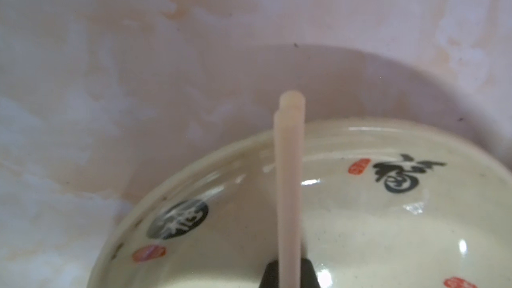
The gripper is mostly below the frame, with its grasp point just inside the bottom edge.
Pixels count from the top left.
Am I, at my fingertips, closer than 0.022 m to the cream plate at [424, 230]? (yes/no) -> No
